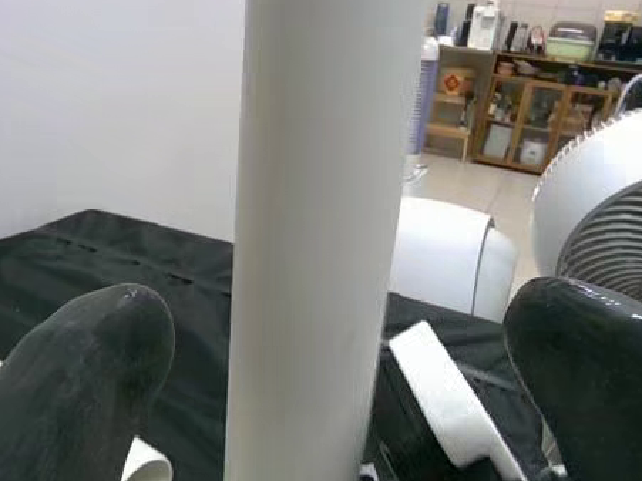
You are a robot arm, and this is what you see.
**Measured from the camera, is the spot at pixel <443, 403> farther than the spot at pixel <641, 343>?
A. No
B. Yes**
B

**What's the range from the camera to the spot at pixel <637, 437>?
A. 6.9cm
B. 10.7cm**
A

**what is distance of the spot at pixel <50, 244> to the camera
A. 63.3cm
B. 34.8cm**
A

